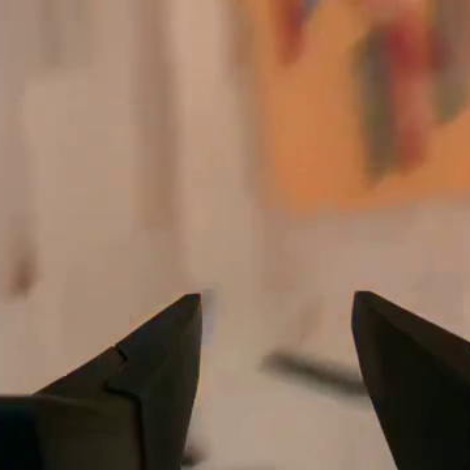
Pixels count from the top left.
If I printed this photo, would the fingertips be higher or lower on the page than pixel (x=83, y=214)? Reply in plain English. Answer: The fingertips are lower in the photo.
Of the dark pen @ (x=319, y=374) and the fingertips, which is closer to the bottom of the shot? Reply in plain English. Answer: The dark pen @ (x=319, y=374) is nearer the bottom of the shot than the fingertips.
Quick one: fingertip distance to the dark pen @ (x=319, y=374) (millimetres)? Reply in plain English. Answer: roughly 167 mm
